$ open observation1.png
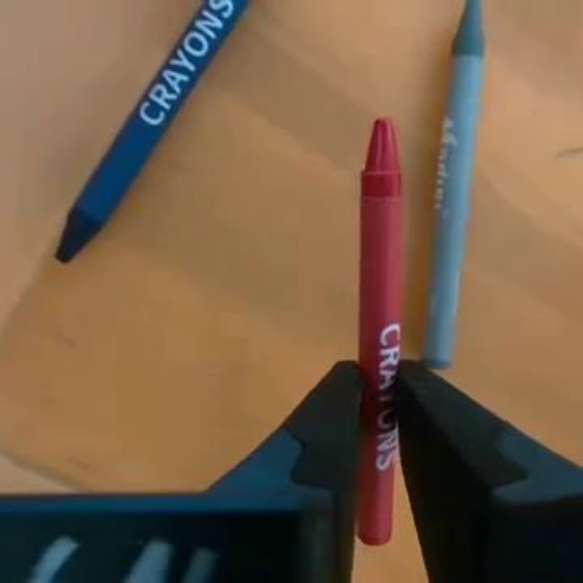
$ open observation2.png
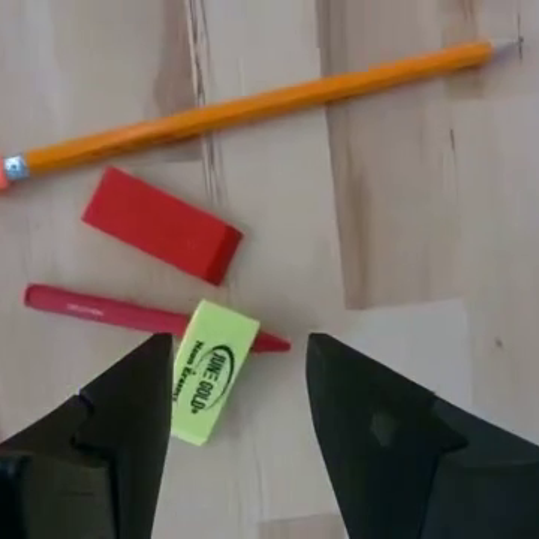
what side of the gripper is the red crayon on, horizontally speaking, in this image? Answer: Left.
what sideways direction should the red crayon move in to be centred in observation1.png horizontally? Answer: Left.
